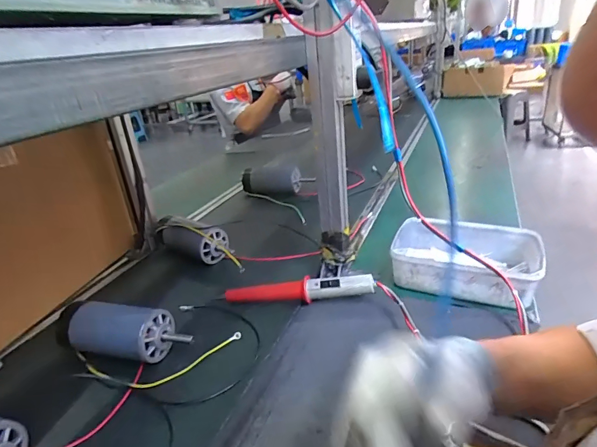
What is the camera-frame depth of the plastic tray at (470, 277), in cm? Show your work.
Opposite edges: (389, 253), (545, 271)
True span across the line of sight ≈ 26.3 cm
Span in pixels = √((545 − 389)² + (271 − 253)²) = 157 px
Focal length ≈ 390 px
Distance = focal length × true span / span in pixels = 390 × 26.3 / 157 = 65.3 cm
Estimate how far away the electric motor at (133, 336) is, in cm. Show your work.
Opposite edges: (59, 324), (192, 339)
True span across the line of sight ≈ 19.8 cm
Span in pixels = √((192 − 59)² + (339 − 324)²) = 134 px
Distance = focal length × true span / span in pixels = 390 × 19.8 / 134 = 57.6 cm
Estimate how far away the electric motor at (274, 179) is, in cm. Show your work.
Opposite edges: (241, 181), (315, 179)
True span across the line of sight ≈ 21.3 cm
Span in pixels = √((315 − 241)² + (181 − 179)²) = 74 px
Distance = focal length × true span / span in pixels = 390 × 21.3 / 74 = 112.3 cm
